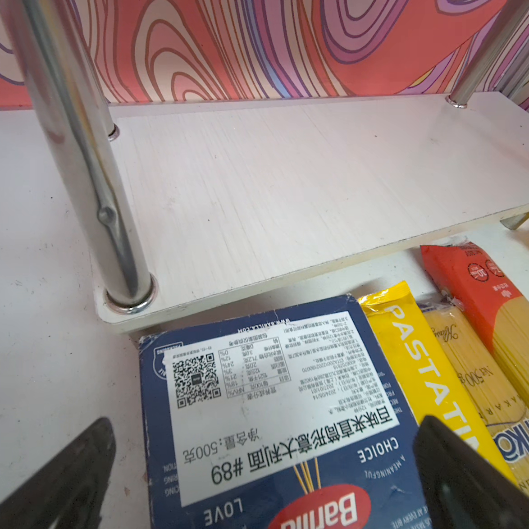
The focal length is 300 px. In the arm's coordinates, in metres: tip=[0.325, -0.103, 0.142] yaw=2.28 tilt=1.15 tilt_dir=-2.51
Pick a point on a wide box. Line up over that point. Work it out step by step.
Wide box: at (272, 421)
Spot straight below the gripper: (241, 465)
Error right in the picture ≈ 0.015 m
Error up in the picture ≈ 0.017 m
Picture right, in the arm's axes = (cos(yaw), sin(yaw)) = (cos(2.28), sin(2.28)) = (-0.651, 0.759)
Picture up, in the arm's axes = (-sin(yaw), cos(yaw)) = (-0.759, -0.651)
Move = error right × picture right + error up × picture up = 0.015 × (-0.651, 0.759) + 0.017 × (-0.759, -0.651) = (-0.023, 0.000) m
Goal = tip + move = (0.325, -0.103) + (-0.023, 0.000) = (0.302, -0.103) m
Length of the move = √((-0.023)² + 0.000²) = 0.023 m
Lined up before moving (within 0.02 m)? 0.023 ≥ 0.02, so no
